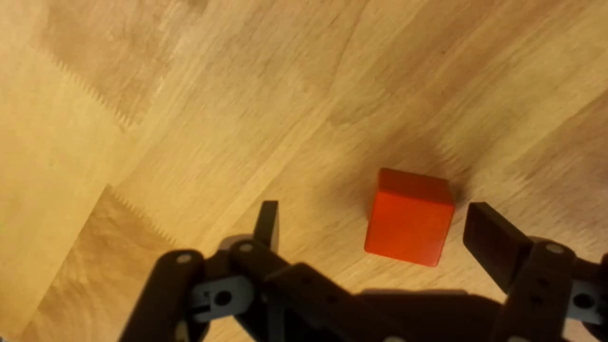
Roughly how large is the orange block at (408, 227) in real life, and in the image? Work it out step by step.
Actual size: about 4.2 cm
Endpoints: (401, 260), (420, 174)
Size in the image = sqrt((420 - 401)^2 + (260 - 174)^2) = 88 px
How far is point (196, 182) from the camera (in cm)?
20.5
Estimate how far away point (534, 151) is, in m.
0.155
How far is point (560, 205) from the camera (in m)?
0.161
